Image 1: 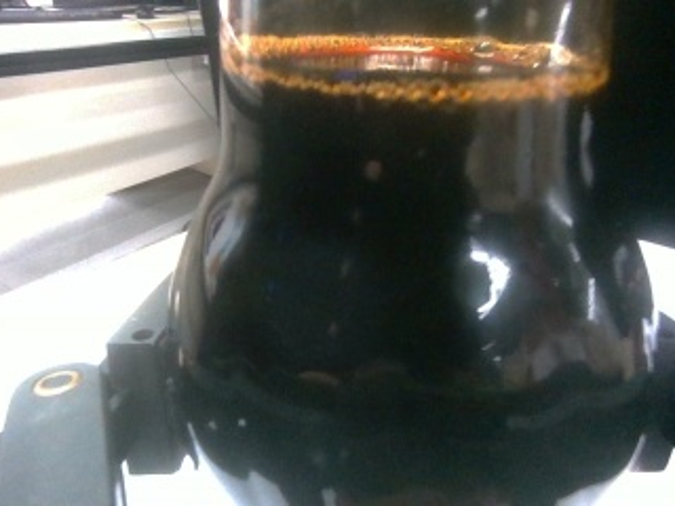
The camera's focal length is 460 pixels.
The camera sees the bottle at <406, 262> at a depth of 2.3 inches.
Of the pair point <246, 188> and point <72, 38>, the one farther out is point <72, 38>.
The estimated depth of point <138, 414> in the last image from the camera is 2.9 inches.
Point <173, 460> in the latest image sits 3.0 inches from the camera.
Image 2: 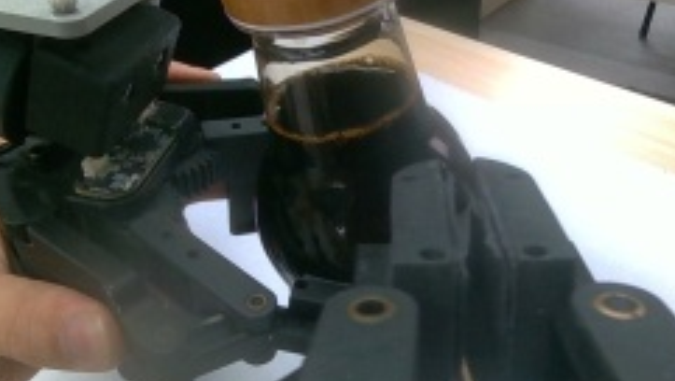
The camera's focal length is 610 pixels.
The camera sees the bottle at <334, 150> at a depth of 5.5 inches.
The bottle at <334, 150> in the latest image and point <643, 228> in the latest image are 10.6 inches apart.
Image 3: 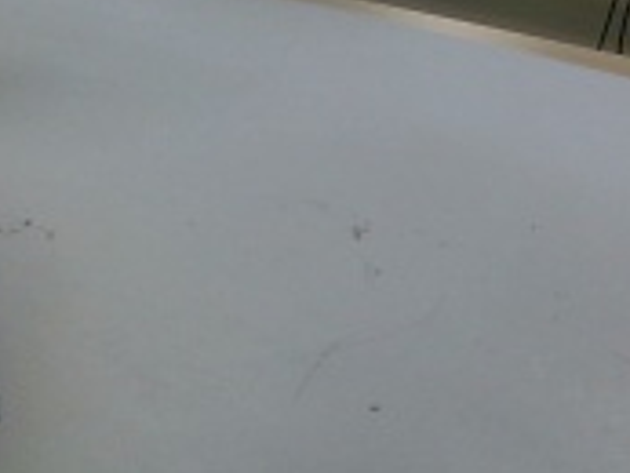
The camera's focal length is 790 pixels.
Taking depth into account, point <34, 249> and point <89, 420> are 3.4 inches apart.
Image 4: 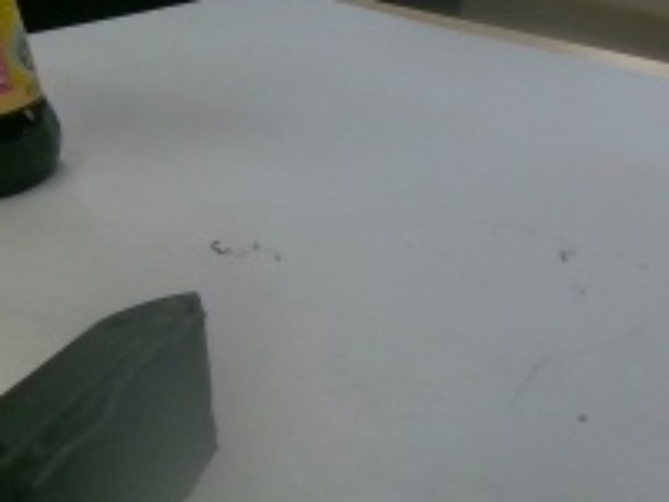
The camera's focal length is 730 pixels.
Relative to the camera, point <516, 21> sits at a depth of 64.8 inches.
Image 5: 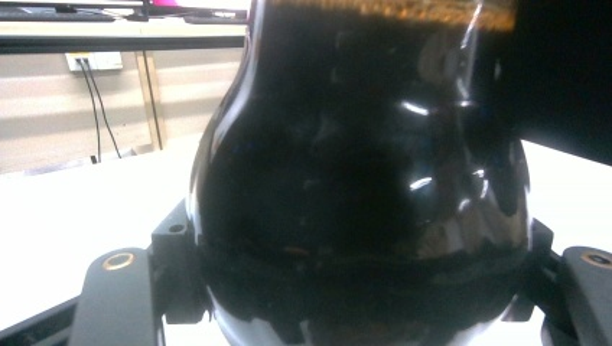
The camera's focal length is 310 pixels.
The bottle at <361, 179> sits 2.4 inches from the camera.
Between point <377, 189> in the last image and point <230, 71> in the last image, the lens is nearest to point <377, 189> in the last image.
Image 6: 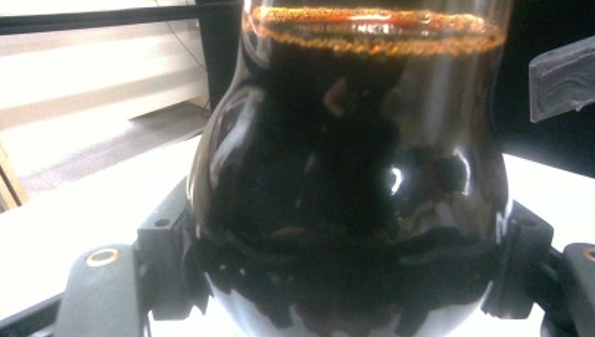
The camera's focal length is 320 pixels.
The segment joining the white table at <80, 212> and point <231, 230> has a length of 12.5 inches.
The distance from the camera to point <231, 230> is 2.6 inches.
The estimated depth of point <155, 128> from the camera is 70.0 inches.
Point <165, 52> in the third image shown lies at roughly 17.0 inches from the camera.
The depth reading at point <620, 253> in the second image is 12.9 inches.
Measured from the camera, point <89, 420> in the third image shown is 7.8 inches away.
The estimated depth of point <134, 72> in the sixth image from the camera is 54.8 inches.
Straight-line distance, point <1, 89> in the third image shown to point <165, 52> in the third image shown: 3.6 inches.
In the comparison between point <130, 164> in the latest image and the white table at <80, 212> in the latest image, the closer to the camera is the white table at <80, 212> in the latest image.
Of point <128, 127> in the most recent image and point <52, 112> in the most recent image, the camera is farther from point <128, 127> in the most recent image.
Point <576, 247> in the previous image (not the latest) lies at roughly 2.8 inches from the camera.
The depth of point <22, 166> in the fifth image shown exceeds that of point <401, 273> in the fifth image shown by 42.5 inches.
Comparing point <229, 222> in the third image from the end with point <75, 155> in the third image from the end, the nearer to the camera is point <229, 222> in the third image from the end.
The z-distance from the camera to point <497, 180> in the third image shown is 12.5 inches.
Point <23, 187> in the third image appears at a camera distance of 11.8 inches.
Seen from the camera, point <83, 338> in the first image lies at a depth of 11.8 inches.
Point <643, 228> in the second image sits 13.3 inches from the camera.
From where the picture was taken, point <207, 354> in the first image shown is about 2.6 inches away.
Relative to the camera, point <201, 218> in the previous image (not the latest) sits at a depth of 2.7 inches.
